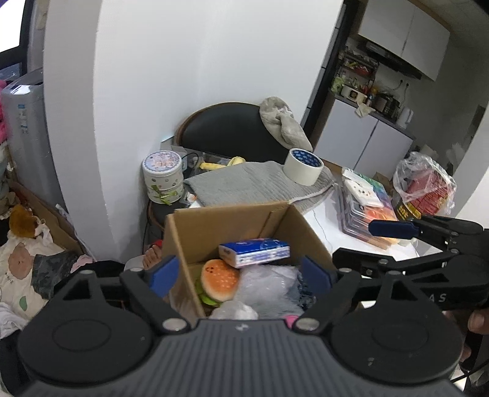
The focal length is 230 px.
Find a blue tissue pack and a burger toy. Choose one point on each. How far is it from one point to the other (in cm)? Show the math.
Blue tissue pack: at (254, 252), depth ≈ 24.6 cm
Burger toy: at (218, 282), depth ≈ 23.4 cm
Difference across the image ≈ 4.9 cm
Depth difference = 24.6 - 23.4 = 1.2 cm
Total distance = √(difference across the image² + depth difference²) = √(4.9² + 1.2²) = 5.0 cm
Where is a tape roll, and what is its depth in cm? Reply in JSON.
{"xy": [303, 166], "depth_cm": 47.3}
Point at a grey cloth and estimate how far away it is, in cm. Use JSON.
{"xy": [244, 186], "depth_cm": 43.3}
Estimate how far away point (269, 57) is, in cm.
75.9
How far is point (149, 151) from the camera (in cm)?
72.0
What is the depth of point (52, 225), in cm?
83.9
